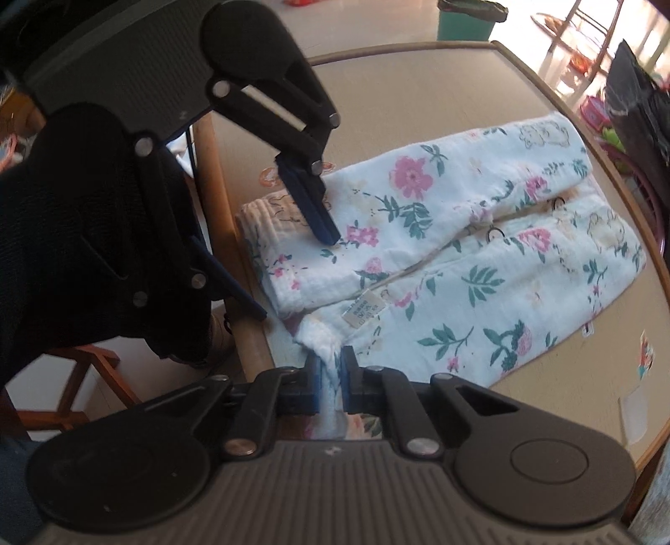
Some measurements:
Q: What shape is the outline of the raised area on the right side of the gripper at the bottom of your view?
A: Round
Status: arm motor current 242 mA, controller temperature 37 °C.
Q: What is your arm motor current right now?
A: My arm motor current is 242 mA.
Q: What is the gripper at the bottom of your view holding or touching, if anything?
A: It is pinching a corner of the white floral cloth between its fingers.
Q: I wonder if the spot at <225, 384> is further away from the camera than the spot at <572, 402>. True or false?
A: false
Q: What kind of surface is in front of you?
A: A beige tabletop with wooden edging
